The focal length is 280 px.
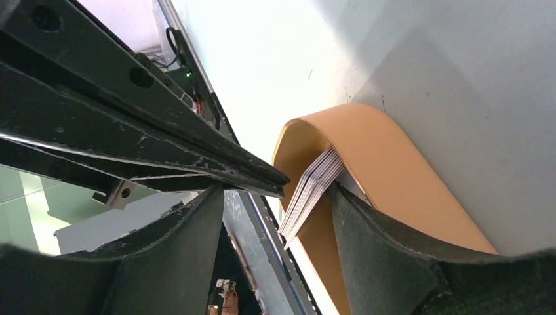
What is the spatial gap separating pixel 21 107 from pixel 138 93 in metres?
0.035

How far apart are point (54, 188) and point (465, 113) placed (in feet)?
6.869

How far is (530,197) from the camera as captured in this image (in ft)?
0.329

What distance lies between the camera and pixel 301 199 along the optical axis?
164 millimetres

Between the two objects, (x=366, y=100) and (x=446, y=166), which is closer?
(x=446, y=166)

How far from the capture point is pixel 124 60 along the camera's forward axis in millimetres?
108

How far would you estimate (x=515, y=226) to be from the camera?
10.8 centimetres

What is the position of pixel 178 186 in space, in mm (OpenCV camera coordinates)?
(-58, 16, 161)

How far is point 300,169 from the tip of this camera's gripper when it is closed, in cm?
3.9

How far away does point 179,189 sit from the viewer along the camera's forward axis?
0.527ft

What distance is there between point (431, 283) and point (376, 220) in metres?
0.042

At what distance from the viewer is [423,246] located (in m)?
0.073

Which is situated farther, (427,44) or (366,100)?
(366,100)

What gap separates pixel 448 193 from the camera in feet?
0.404

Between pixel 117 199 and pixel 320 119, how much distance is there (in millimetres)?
120

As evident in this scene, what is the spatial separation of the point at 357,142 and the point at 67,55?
0.375 feet

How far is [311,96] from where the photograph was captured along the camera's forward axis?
203 mm

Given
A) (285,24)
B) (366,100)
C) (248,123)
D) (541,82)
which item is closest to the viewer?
(541,82)

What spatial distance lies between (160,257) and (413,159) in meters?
0.108

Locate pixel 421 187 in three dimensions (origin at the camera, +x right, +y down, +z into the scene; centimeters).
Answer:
(6.0, 1.2, 11.8)

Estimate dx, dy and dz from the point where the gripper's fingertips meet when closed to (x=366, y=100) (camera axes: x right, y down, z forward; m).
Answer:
(0.049, -0.049, 0.006)

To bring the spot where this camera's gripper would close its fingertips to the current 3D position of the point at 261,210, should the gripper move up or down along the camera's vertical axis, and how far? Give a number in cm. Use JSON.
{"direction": "down", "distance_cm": 6.5}

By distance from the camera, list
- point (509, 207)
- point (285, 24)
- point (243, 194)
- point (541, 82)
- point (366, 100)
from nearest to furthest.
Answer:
point (541, 82), point (509, 207), point (366, 100), point (285, 24), point (243, 194)

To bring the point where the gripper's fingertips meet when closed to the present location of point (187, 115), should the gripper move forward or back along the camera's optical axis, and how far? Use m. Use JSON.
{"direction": "back", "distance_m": 0.029}

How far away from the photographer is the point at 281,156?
170 millimetres

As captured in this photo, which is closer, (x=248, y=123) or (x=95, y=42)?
(x=95, y=42)

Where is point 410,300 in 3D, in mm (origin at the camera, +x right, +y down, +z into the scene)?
(29, 32, 62)
